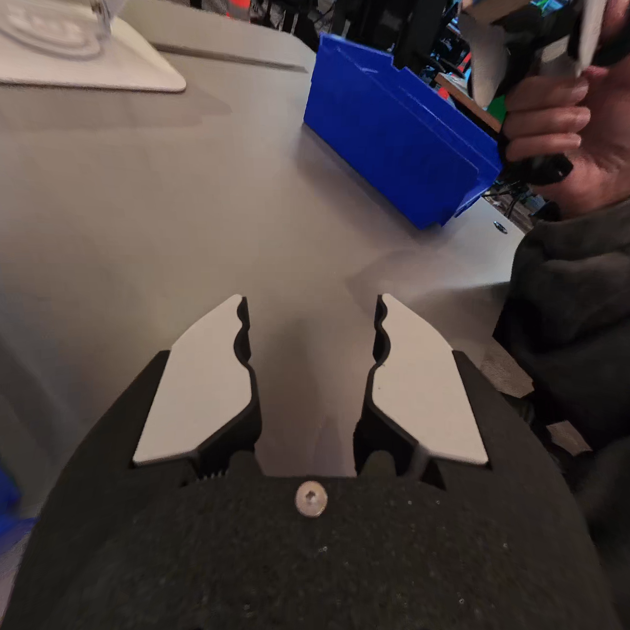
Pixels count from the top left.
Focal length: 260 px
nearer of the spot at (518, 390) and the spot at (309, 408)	the spot at (309, 408)
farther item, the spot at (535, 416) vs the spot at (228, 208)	the spot at (535, 416)
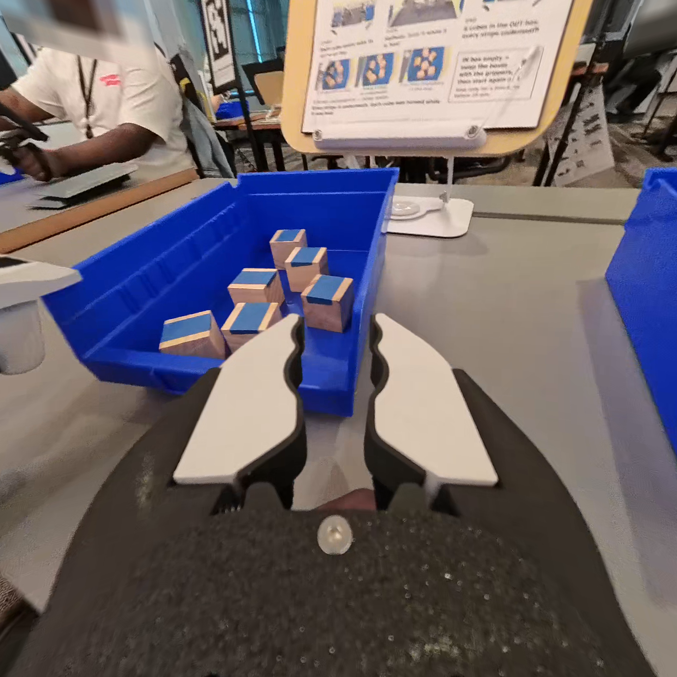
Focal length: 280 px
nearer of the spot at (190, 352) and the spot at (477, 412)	the spot at (477, 412)
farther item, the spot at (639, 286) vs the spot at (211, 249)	the spot at (211, 249)
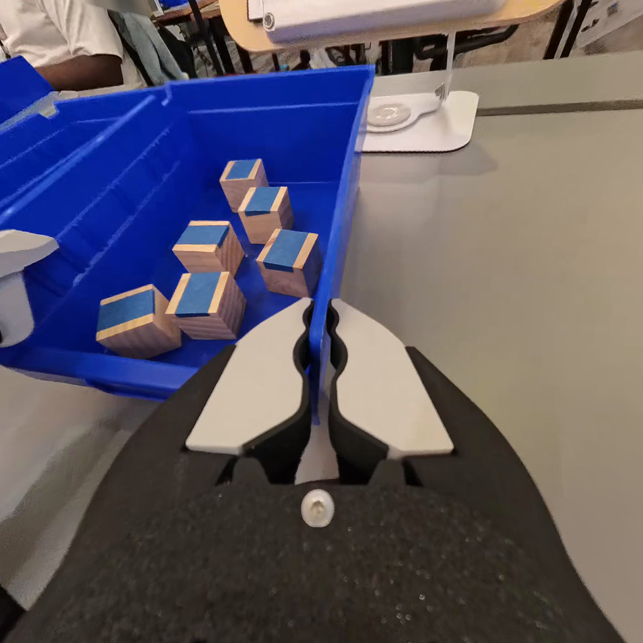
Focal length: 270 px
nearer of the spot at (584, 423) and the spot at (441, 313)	the spot at (584, 423)
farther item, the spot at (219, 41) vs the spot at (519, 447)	the spot at (219, 41)
